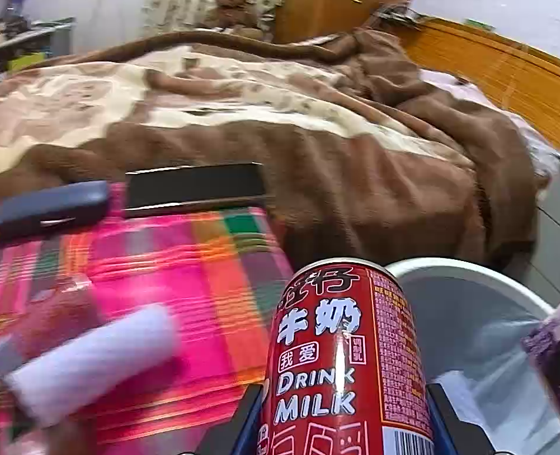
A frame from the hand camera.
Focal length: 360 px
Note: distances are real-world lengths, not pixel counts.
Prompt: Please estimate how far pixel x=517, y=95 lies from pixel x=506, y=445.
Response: Roughly 1266 millimetres in a straight line.

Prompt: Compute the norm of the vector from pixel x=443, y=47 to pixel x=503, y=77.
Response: They're about 407 millimetres apart.

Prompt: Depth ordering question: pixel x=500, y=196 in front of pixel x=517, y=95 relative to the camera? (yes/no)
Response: yes

